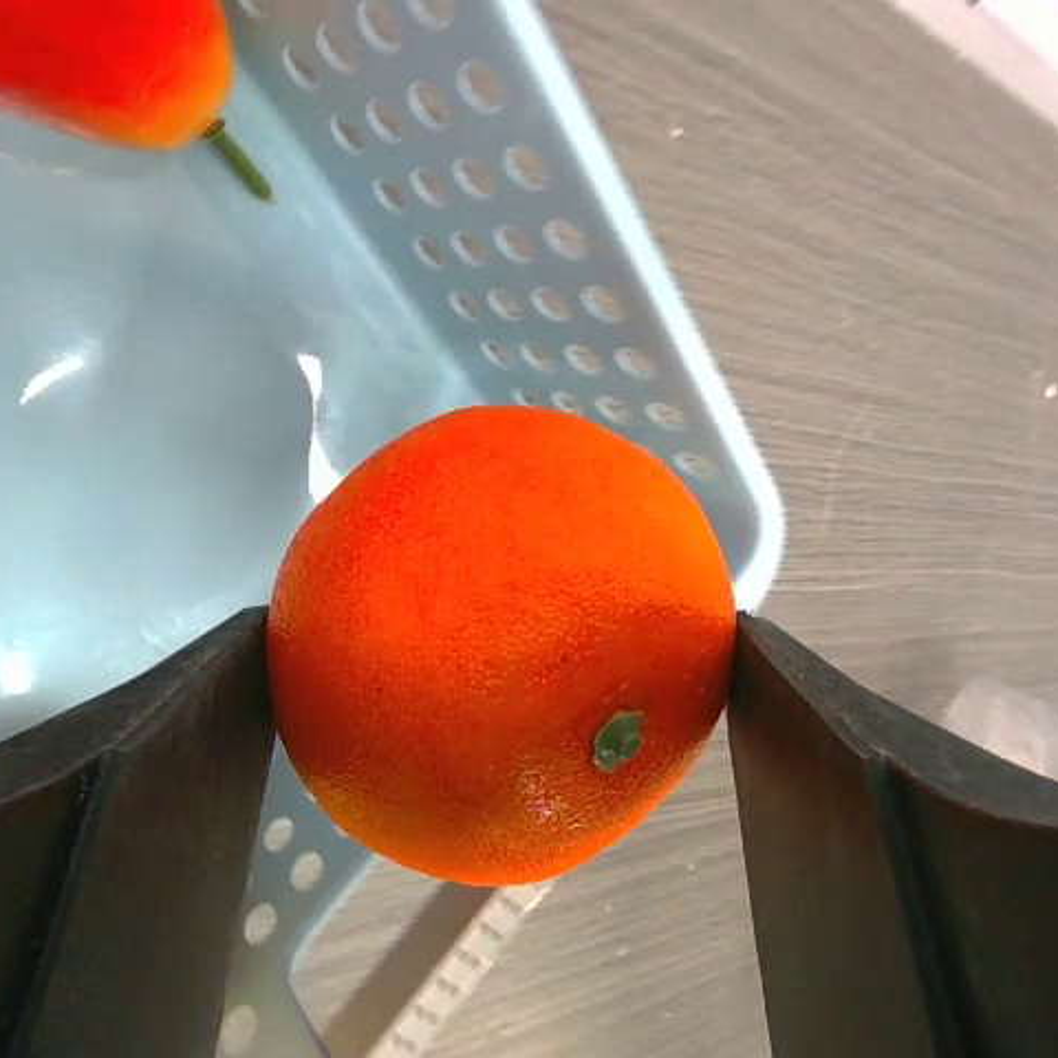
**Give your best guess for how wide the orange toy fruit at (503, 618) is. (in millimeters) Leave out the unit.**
72

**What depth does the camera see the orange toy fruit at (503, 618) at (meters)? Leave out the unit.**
0.114

